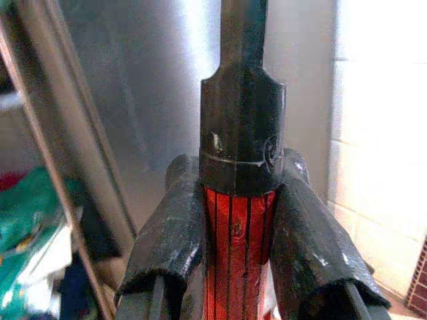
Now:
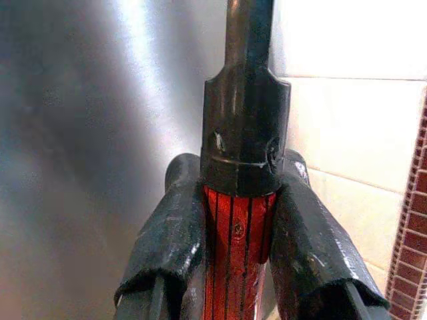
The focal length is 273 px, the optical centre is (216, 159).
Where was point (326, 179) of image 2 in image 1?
[374, 156]
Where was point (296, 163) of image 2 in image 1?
on the gripper
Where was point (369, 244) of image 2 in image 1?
[408, 216]
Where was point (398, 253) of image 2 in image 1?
out of view
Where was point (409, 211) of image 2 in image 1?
out of view
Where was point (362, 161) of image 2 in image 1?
[412, 139]
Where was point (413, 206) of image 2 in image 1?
out of view
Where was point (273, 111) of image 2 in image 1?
on the gripper
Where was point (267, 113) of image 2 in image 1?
on the gripper
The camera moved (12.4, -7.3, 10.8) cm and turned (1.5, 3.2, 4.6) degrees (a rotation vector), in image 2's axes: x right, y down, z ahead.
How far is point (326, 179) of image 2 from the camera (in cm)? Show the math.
Same point in image 1: (374, 156)
Lens distortion: small
Corrected for the turn = (374, 156) rotated by (-1.5, -3.2, -4.6) degrees = (354, 151)
Disparity in x = 354 - 326 = 28 px
Pixels from centre = 354 - 216 = 138 px
Depth = (focal length · move right - pixels from centre · move ahead) / disparity = (273 · 12.4 - 138 · 10.8) / 28 = (3385.2 - 1490.4) / 28 = 1894.8 / 28 = 67.7 cm
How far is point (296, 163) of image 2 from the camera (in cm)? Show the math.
Same point in image 1: it moves with the camera, so can't triangulate
Depth by eye ≈ 9.7 cm
